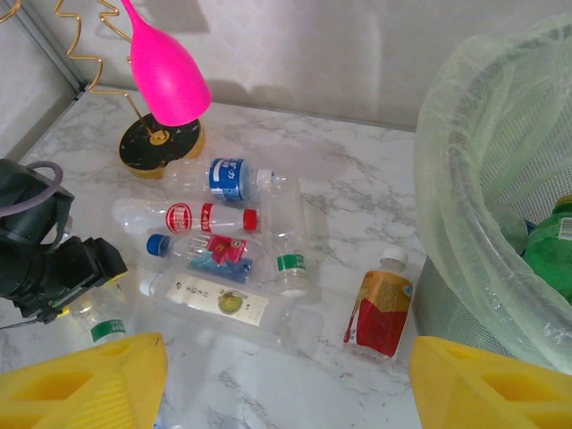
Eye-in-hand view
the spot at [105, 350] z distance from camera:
8.0 cm.
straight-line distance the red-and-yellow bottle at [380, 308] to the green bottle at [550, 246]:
16.6 cm.
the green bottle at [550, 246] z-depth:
30.8 cm.
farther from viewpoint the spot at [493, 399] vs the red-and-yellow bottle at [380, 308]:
The red-and-yellow bottle at [380, 308].
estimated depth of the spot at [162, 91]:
41.9 cm.
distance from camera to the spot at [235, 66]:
62.5 cm.
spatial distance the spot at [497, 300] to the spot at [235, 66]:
58.6 cm.
